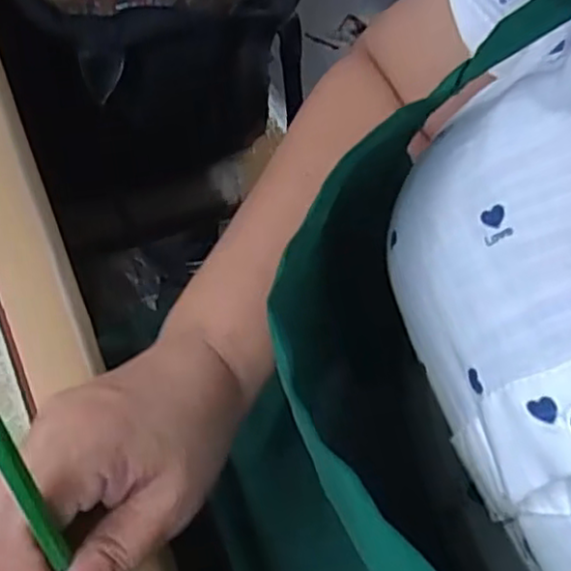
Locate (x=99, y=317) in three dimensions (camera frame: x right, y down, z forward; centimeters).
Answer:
(-25.4, 4.1, 89.3)

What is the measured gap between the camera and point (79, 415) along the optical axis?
0.729 feet

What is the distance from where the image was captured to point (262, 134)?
761 millimetres

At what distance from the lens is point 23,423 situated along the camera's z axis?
11.12 inches

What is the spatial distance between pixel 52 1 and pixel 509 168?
1.504 feet

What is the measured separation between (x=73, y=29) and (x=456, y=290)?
1.444ft

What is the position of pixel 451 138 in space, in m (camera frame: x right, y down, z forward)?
(0.052, -0.049, 0.229)

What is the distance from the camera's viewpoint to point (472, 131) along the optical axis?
0.219 metres

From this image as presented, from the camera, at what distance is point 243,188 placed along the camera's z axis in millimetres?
748

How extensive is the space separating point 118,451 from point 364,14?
1774mm

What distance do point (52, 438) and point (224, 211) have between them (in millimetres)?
530

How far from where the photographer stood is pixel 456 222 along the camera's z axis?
212 millimetres

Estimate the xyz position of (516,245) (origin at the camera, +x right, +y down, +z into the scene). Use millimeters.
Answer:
(60, -12, 195)

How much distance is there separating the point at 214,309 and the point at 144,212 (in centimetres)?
44.7

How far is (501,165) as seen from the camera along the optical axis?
20.3 centimetres

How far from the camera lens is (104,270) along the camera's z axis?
2.853 ft

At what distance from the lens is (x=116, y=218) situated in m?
0.677
